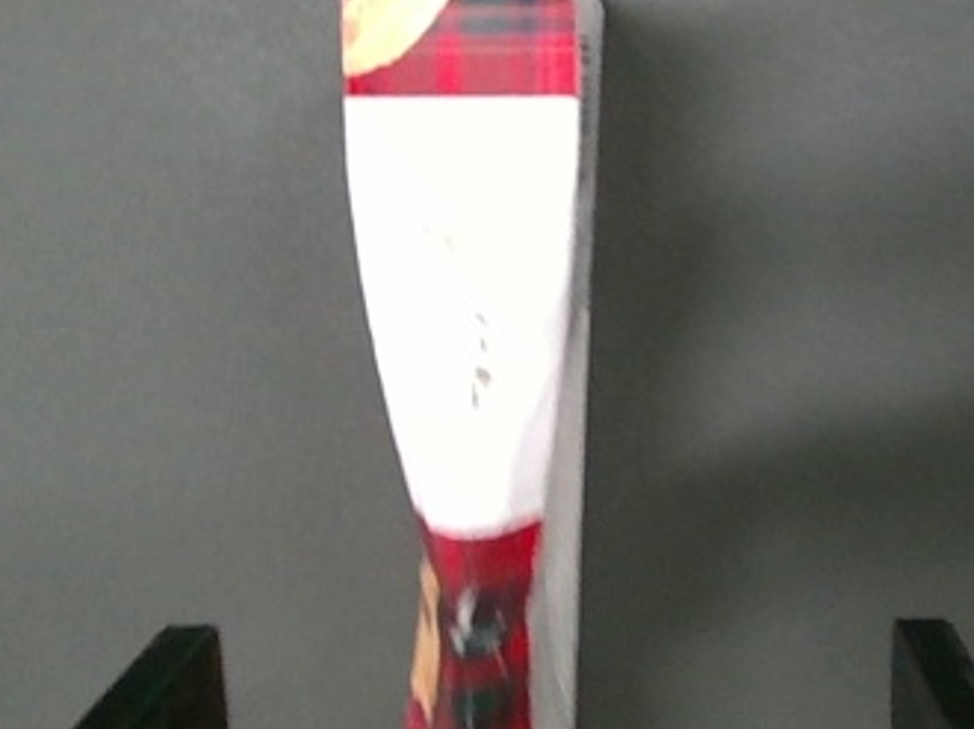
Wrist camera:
tool tip to the red cookie box at column 473, row 455, distance please
Answer in centimetres. Use a full sentence. The separation between the fingertips and the red cookie box at column 473, row 455 measures 3.2 centimeters.
